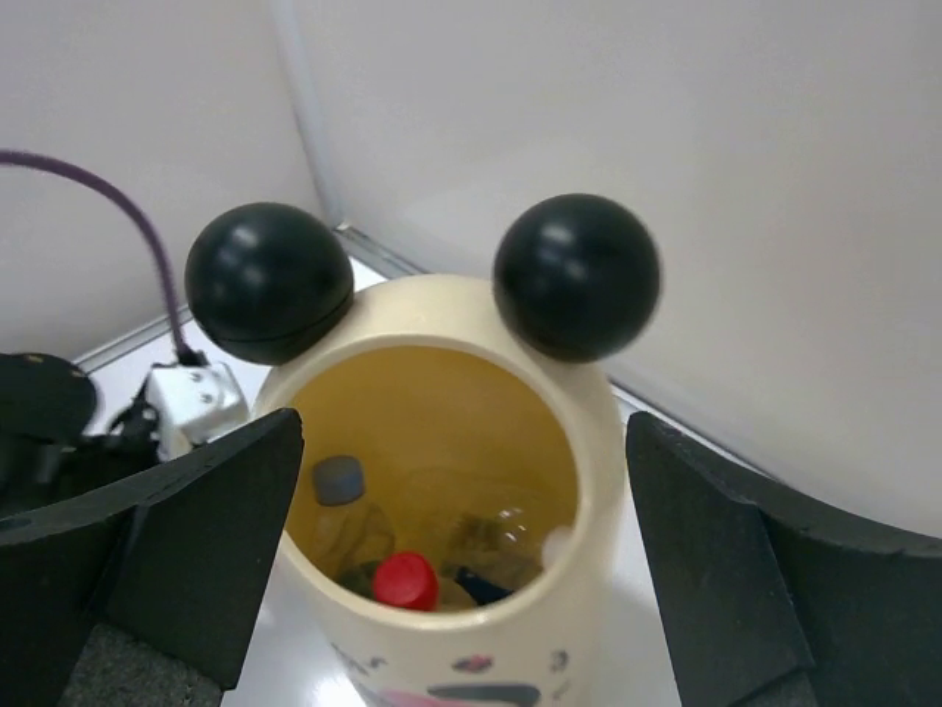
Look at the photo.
What is the current distance between the fingertips and the bottle at pixel 406,582?
I'd put it at 16.9 centimeters.
